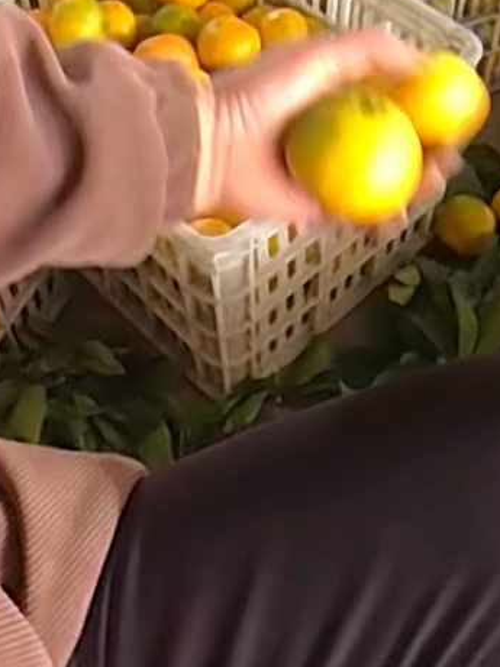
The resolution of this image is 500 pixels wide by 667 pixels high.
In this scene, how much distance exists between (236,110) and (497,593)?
0.777 feet

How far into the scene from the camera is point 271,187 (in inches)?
16.43

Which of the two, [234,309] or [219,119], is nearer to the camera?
[219,119]

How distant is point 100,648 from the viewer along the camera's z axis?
0.376m

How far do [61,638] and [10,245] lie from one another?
0.517ft

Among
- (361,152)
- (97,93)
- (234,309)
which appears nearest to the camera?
(97,93)

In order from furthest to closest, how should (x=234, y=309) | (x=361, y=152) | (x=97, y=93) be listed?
(x=234, y=309) → (x=361, y=152) → (x=97, y=93)

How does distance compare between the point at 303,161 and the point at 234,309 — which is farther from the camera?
the point at 234,309

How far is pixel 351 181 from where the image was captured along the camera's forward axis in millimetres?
389

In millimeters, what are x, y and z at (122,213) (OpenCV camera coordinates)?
(-54, -51, 371)

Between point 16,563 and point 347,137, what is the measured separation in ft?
0.741

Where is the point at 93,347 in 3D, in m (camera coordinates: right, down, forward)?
(-0.146, 0.011, 0.833)

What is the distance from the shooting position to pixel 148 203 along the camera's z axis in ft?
1.221

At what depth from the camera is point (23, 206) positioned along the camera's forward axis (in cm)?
35.4

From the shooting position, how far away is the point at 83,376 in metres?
0.840

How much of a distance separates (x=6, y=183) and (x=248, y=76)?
4.84 inches

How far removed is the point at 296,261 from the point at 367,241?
10.3cm

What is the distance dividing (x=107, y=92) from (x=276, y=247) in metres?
0.382

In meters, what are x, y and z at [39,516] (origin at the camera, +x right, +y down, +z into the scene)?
(-0.089, 0.077, 0.385)

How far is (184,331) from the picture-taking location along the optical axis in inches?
31.58

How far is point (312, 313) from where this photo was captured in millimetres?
884

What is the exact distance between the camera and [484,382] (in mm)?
396
